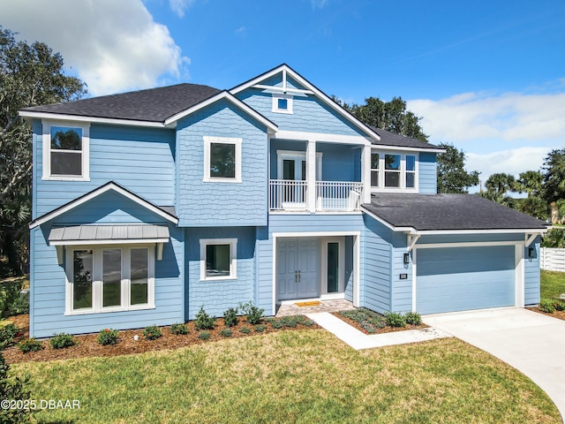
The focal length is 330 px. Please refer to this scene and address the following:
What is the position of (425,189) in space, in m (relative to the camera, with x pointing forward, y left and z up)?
(16.73, -7.28, 1.14)

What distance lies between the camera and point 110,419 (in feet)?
18.7

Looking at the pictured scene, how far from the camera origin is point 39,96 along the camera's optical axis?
22.5m

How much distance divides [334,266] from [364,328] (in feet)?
13.0

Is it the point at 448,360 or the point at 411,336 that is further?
the point at 411,336

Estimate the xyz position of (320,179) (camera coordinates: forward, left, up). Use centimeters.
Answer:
(1390, -158, 136)

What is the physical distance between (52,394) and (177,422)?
288cm

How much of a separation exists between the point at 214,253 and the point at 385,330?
20.1 ft

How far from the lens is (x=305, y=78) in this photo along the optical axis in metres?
12.4

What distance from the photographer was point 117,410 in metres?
5.95

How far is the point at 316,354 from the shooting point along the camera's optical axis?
27.5 ft

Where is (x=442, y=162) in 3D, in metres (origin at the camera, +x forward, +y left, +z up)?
(37.44, -18.20, 5.57)

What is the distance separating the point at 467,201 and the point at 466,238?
3.78m

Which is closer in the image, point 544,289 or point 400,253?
point 400,253

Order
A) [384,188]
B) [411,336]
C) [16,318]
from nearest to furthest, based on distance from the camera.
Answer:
[411,336], [16,318], [384,188]

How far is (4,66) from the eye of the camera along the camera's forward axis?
21.9 metres

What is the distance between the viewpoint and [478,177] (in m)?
37.6

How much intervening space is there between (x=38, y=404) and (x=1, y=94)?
70.7 feet

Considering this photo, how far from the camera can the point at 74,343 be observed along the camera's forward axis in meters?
9.05

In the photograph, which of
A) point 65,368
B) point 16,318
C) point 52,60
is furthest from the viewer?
point 52,60

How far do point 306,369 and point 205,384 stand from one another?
2279 millimetres

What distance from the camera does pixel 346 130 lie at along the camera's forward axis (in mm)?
13117

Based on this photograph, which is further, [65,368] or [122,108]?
[122,108]
